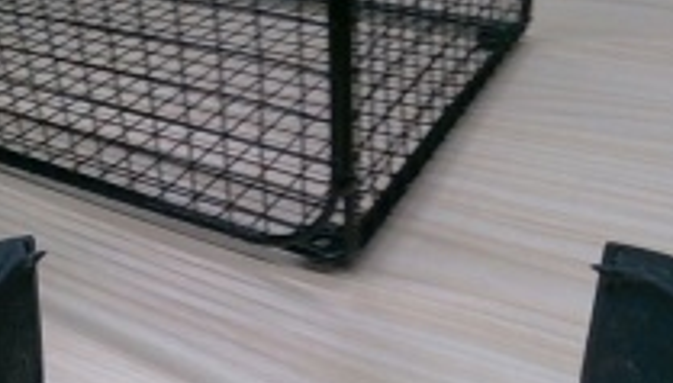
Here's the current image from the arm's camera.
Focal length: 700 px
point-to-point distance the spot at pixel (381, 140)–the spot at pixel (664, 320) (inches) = 8
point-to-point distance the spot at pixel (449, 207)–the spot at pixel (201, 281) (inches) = 4
